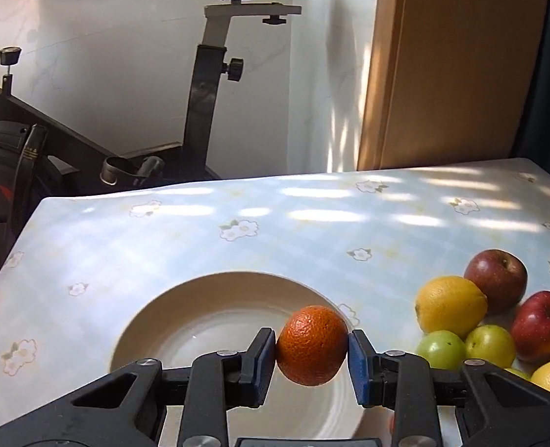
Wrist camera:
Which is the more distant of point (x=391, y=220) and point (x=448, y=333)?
That's point (x=391, y=220).
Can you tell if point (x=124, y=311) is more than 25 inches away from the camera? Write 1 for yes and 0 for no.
0
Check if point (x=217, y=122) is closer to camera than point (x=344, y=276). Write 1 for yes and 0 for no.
0
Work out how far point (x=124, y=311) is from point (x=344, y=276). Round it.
roughly 9 inches
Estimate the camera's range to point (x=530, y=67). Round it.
That's 20 inches.
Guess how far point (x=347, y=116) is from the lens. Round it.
27 inches from the camera.
